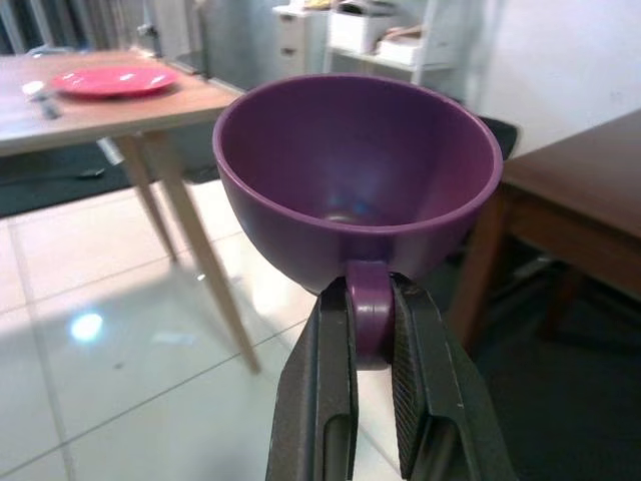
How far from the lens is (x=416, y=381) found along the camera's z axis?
6.9cm

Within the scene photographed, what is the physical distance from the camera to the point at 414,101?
150mm

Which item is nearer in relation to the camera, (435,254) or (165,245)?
(435,254)

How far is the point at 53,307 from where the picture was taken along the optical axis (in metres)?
1.169

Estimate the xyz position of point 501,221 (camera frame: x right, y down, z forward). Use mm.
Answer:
(228, -13, 510)

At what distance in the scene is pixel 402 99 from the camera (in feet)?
0.501

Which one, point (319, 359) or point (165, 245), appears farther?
point (165, 245)

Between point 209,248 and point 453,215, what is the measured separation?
2.528 feet

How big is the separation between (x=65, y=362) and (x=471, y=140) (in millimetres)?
1162

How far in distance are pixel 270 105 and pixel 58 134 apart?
0.530 metres

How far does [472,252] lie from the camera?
0.567 m

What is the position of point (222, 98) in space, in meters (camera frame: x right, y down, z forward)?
(-0.179, -0.247, 0.748)

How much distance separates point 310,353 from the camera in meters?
0.075

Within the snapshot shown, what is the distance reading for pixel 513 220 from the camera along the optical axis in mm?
502

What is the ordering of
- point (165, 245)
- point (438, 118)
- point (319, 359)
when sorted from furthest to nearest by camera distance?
point (165, 245), point (438, 118), point (319, 359)

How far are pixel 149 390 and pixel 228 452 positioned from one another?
256mm

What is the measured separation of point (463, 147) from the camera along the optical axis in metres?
0.133

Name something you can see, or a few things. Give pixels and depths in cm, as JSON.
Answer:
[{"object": "purple cup", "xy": [356, 180], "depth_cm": 17.5}]
